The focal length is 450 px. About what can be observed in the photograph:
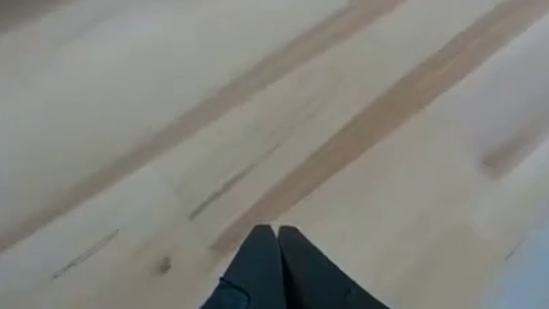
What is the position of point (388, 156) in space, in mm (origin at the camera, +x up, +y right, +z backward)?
(-1, 49, -197)

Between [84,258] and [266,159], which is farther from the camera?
[266,159]

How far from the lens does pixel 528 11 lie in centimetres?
24.8

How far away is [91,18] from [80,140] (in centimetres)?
5.5

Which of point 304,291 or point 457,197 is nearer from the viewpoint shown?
point 304,291

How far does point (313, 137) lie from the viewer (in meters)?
0.19

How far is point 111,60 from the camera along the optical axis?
0.18m

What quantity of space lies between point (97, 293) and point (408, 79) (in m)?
0.16

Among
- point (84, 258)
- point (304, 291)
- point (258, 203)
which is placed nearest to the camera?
point (304, 291)

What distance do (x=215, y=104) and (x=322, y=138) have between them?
47mm

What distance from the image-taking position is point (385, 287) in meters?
0.18

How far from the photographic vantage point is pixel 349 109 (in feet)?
0.66

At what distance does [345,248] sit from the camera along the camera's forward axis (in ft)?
0.58

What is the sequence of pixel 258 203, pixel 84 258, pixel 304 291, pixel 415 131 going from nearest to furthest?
pixel 304 291 → pixel 84 258 → pixel 258 203 → pixel 415 131

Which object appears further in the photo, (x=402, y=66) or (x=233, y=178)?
(x=402, y=66)

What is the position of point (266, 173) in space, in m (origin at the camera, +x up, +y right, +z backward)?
(-0.008, -0.003, -0.181)

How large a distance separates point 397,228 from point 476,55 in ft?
0.33

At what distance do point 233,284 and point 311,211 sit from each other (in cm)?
10.9

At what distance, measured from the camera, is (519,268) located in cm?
19.3

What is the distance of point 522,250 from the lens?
196 mm

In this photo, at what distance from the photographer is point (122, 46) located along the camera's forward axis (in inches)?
7.31

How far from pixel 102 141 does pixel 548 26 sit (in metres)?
0.23

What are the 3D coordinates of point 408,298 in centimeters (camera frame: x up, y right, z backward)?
(-5.7, 5.2, -17.7)
